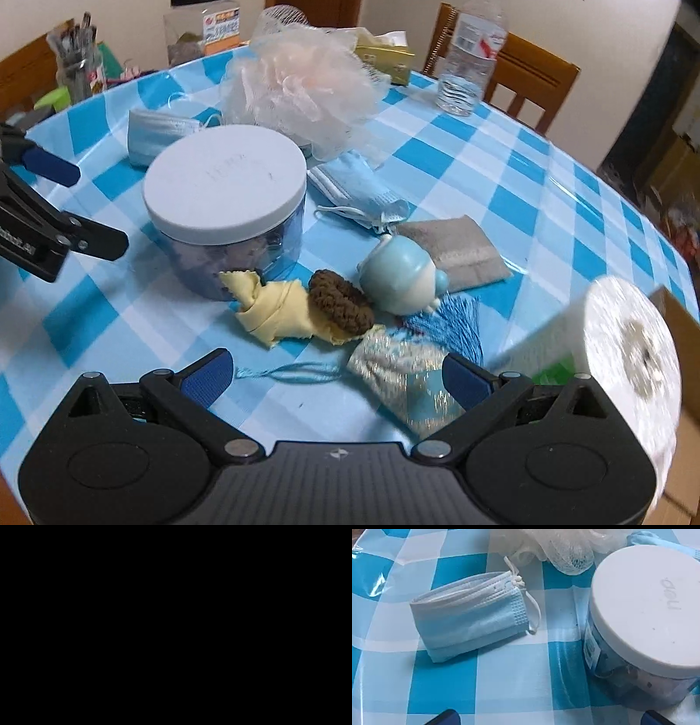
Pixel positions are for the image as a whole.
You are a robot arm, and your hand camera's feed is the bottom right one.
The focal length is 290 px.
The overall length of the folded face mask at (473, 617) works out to 3.4 inches.
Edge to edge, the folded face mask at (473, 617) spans 2.1 inches.
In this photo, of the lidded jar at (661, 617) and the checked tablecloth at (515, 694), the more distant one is the checked tablecloth.
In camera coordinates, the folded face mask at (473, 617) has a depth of 7.9 inches.
